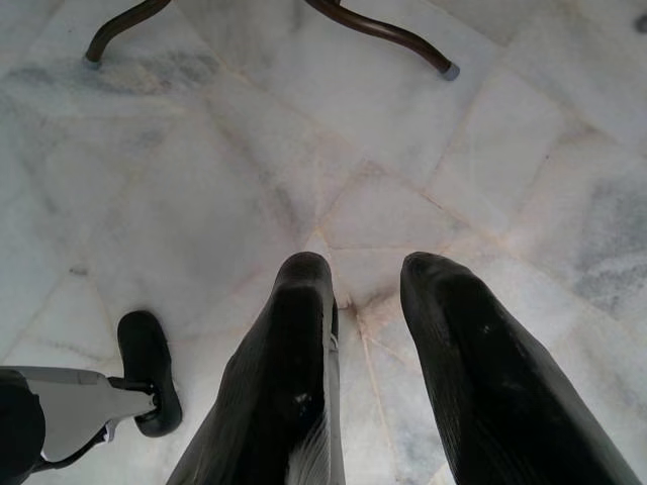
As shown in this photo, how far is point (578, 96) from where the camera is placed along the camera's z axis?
68.1cm

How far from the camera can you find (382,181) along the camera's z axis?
0.677m

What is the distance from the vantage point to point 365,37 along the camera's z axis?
710 mm

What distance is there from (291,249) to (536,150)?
437mm

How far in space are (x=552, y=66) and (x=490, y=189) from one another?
0.243m

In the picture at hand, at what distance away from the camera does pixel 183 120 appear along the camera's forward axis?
0.708 meters

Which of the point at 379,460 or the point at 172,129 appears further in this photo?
the point at 172,129

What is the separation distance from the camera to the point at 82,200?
0.698 m

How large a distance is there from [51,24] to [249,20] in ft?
1.214

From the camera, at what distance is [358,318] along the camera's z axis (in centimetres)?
64.9

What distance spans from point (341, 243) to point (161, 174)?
1.083ft

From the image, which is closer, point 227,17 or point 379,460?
point 379,460

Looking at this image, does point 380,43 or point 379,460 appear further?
point 380,43

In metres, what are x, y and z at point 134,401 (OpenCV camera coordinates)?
(-0.250, 0.213, 0.535)

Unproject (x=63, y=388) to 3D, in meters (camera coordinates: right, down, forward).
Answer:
(-0.250, 0.142, 0.388)

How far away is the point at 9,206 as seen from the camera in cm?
70.4

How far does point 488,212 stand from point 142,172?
58.7 cm

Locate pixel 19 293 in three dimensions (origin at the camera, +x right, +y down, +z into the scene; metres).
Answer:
(-0.514, 0.090, 0.684)

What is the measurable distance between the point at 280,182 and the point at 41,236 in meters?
0.420

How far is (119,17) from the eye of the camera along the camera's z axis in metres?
0.612

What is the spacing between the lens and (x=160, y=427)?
608mm
